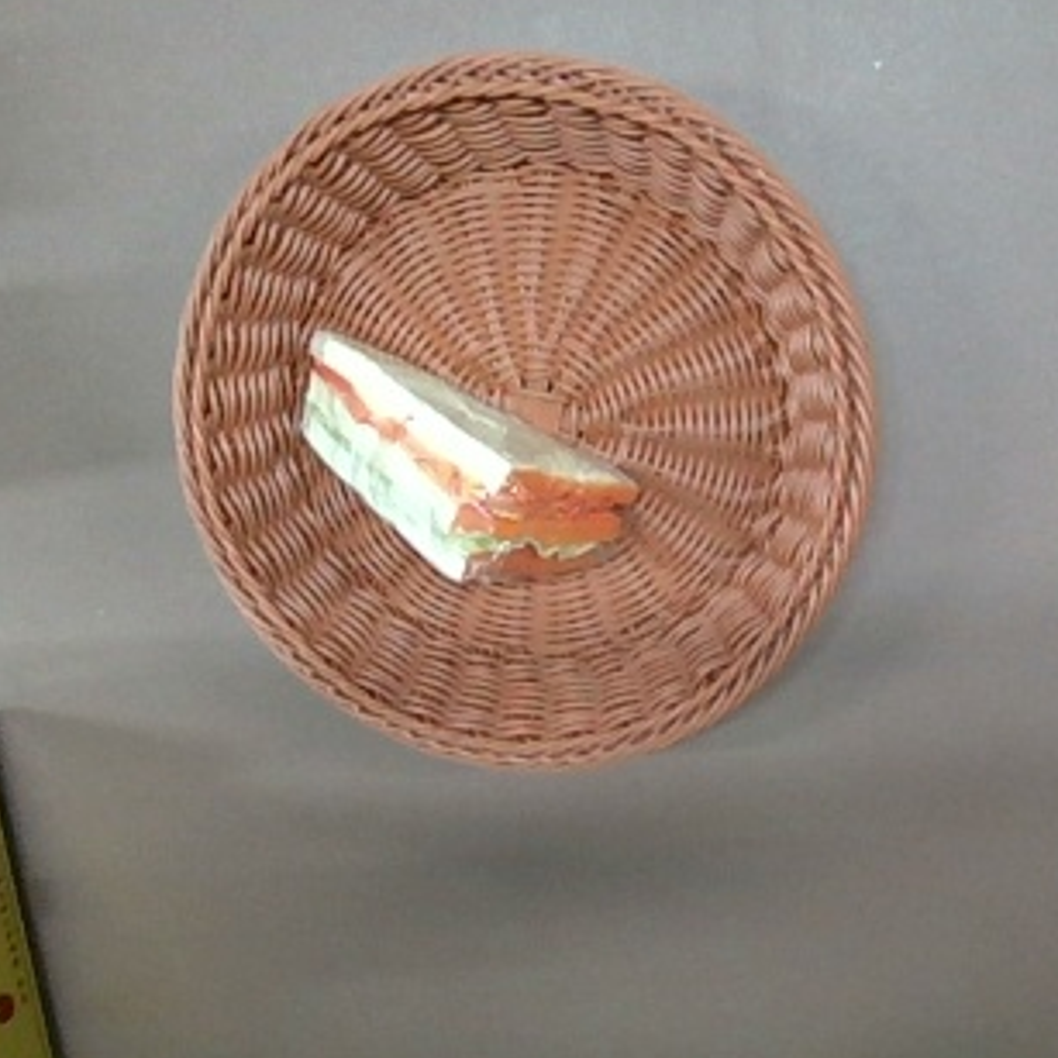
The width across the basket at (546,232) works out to 0.29 m.
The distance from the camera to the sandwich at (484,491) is 0.49 m.
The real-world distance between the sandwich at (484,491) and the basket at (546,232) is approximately 0.15 m.
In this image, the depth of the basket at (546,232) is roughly 0.58 m.
